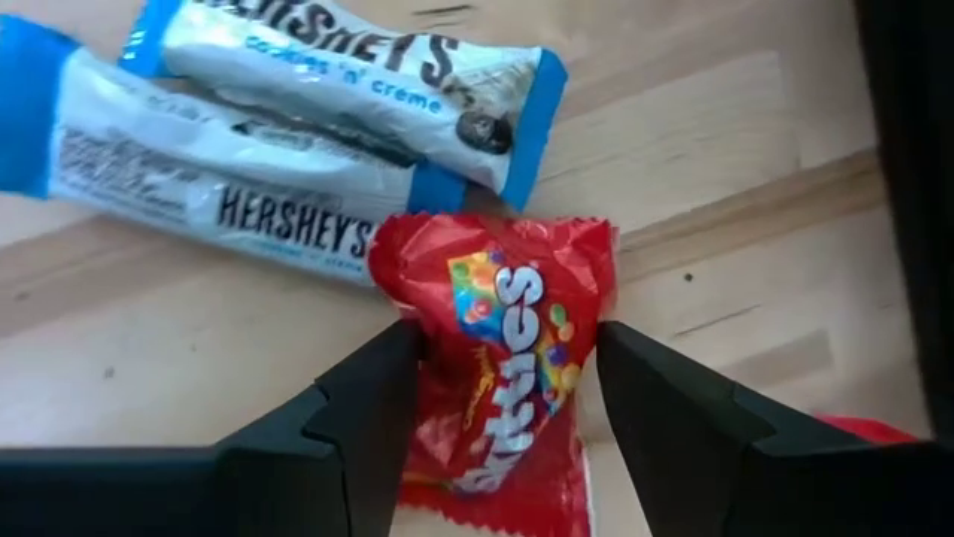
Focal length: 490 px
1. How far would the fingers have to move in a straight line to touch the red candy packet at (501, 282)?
0.019 metres.
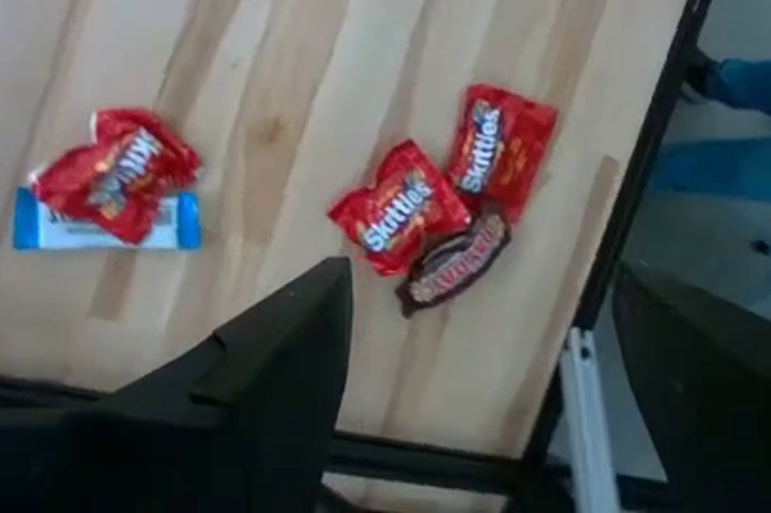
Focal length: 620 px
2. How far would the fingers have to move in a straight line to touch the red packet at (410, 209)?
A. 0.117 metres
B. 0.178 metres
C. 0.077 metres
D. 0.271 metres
D
